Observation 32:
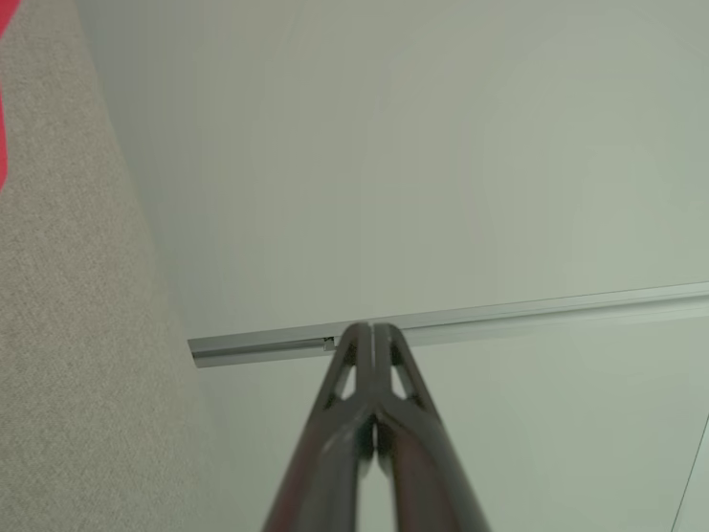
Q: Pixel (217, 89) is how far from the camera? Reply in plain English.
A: I'd say 64cm.
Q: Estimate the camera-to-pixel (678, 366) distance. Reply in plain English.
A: The camera is 88cm from pixel (678, 366).
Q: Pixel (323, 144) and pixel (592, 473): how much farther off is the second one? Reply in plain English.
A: Close to 30cm.
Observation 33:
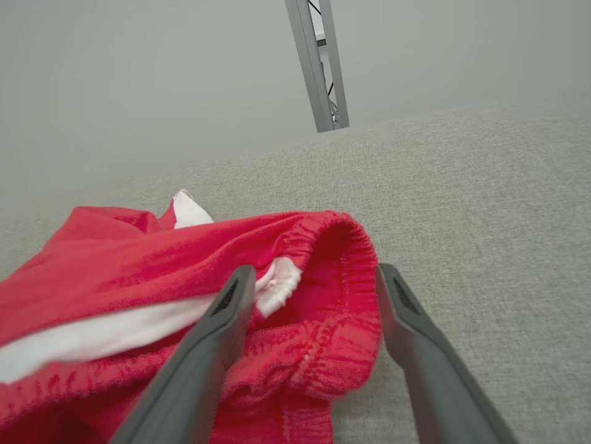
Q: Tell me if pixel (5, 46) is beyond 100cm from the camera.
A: Nope.
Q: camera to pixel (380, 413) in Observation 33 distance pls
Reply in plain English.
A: 11cm, roughly.
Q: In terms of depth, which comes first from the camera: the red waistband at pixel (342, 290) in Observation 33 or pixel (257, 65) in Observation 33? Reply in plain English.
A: Closer: the red waistband at pixel (342, 290) in Observation 33
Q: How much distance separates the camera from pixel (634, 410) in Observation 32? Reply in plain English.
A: I'd say 92cm.
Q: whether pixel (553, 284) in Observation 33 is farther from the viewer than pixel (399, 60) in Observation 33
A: Nope.
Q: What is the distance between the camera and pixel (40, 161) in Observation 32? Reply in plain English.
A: Approximately 27cm.
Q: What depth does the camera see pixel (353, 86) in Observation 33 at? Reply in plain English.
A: Roughly 58cm from the viewpoint.
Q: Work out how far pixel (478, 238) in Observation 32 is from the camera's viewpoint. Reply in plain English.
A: Pixel (478, 238) in Observation 32 sits about 75cm away.
